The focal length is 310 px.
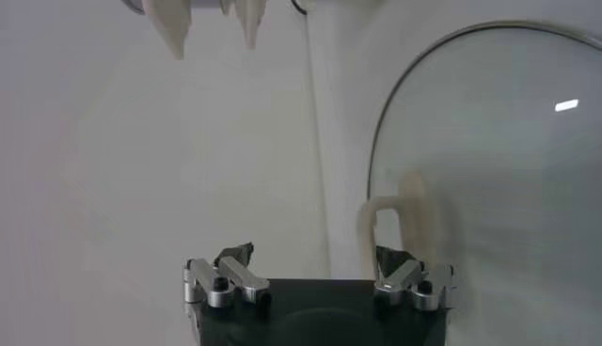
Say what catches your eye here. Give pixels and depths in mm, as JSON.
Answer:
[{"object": "cover", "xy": [499, 169], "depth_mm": 178}, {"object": "handle", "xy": [395, 212], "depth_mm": 297}]

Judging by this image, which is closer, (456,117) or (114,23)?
(456,117)

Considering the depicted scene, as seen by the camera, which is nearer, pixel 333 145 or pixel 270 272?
pixel 333 145

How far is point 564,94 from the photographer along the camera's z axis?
0.138 m

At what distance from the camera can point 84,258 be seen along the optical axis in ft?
1.615

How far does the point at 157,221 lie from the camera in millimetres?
513

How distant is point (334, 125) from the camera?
0.459 m

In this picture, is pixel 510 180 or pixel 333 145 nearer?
pixel 510 180

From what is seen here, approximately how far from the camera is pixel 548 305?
0.517 ft

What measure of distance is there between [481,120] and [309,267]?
0.430 m

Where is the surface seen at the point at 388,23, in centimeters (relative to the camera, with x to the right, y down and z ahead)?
(7.8, -13.6, 27.8)

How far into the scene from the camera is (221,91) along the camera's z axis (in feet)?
1.756

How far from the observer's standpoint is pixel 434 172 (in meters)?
0.237

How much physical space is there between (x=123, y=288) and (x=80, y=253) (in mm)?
88

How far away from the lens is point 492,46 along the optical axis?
17.3 cm

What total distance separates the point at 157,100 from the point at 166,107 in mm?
18

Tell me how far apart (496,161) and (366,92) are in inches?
7.37

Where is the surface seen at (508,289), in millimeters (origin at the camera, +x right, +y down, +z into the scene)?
(121, 67, 180)
